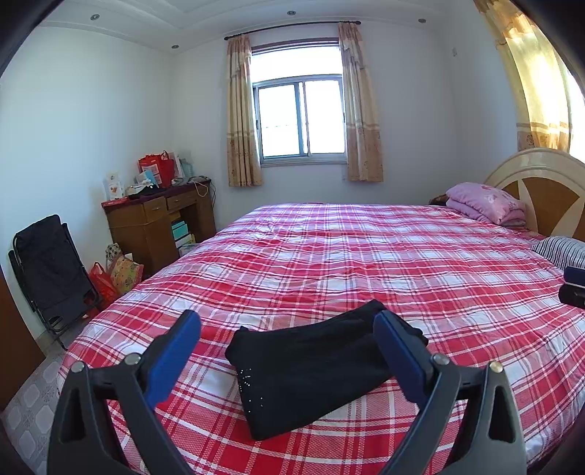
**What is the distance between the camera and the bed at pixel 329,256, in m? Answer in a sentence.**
The bed at pixel 329,256 appears at a camera distance of 0.660 m.

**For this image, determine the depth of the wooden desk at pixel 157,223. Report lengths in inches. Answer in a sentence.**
The z-distance from the camera to the wooden desk at pixel 157,223 is 61.5 in.

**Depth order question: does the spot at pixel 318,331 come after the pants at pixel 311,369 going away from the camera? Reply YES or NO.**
YES

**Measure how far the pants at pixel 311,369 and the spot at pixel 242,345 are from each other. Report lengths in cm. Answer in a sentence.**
Measured point to point, the pants at pixel 311,369 and the spot at pixel 242,345 are 11.2 cm apart.

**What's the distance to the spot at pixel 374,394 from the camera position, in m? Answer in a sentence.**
In camera coordinates, the spot at pixel 374,394 has a depth of 0.233 m.

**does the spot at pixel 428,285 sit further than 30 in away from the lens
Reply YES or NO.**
NO

